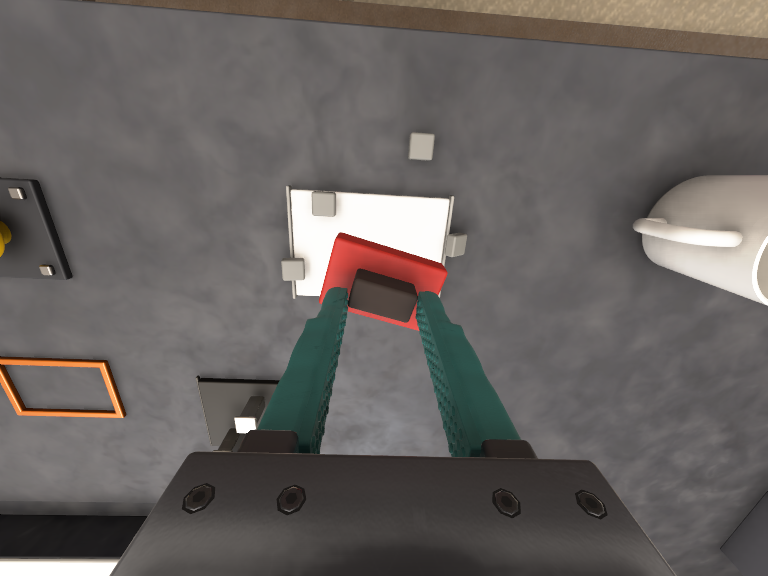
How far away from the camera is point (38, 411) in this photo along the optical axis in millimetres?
341

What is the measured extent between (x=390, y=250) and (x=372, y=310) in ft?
0.131

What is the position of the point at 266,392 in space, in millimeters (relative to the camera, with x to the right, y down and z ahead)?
(-134, 119, 335)

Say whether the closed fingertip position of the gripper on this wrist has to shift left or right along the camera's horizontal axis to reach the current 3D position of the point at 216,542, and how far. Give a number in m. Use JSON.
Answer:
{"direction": "left", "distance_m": 0.024}

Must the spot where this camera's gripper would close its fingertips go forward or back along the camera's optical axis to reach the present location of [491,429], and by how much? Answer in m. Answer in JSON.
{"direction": "back", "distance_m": 0.090}

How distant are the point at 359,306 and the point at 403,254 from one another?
4.4 centimetres

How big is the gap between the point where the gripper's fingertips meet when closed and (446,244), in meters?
0.126

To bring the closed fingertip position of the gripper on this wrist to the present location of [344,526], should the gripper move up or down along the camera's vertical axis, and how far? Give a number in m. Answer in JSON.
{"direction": "down", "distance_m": 0.029}

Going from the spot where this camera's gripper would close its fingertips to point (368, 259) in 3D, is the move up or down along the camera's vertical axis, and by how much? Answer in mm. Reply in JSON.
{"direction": "up", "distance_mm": 25}

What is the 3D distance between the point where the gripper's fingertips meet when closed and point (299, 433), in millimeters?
100

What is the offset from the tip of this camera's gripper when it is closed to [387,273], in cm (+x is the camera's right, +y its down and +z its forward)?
(0.3, -1.7, 0.7)

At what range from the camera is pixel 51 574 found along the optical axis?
0.378 meters

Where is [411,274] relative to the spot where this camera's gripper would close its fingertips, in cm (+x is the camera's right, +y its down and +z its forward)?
(1.7, -1.6, 0.8)

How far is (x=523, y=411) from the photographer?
0.365 m

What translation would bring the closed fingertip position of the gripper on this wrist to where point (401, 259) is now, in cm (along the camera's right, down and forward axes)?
(1.1, -2.5, 0.4)

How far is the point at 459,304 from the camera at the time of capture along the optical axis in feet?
1.009

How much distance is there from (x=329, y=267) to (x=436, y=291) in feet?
0.217

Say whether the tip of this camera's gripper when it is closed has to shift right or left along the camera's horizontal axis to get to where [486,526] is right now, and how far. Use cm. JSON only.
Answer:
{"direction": "right", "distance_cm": 1.7}

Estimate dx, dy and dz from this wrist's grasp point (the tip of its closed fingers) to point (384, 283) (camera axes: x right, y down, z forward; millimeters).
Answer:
(1, -11, -7)

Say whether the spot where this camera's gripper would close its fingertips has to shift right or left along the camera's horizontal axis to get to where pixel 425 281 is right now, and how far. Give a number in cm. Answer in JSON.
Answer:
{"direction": "right", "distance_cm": 2.6}
